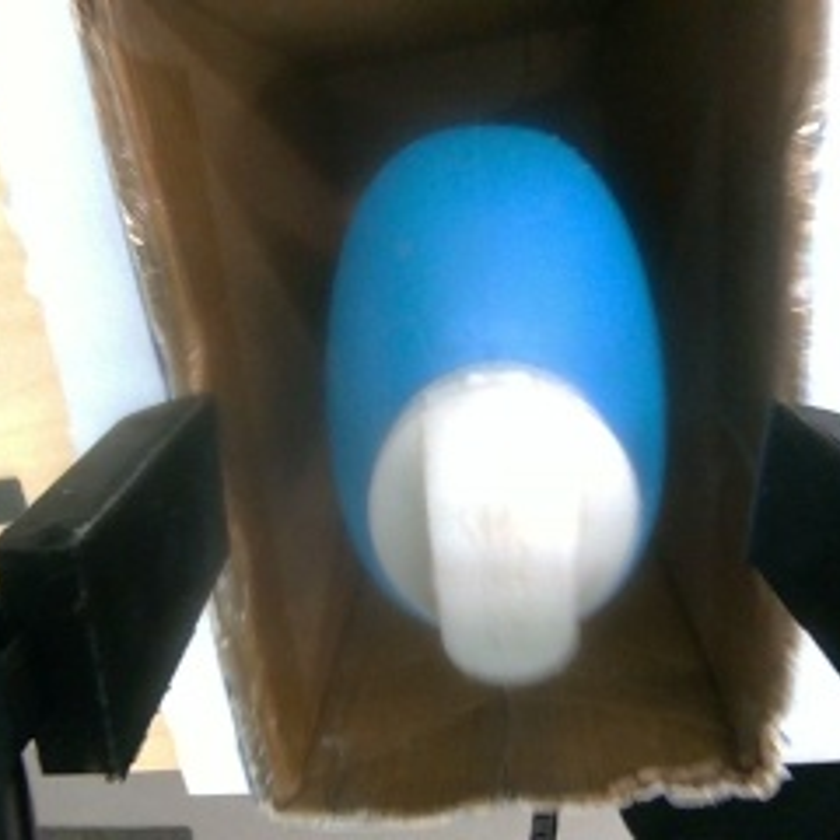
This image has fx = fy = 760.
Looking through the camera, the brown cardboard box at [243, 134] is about 15.9 centimetres away.
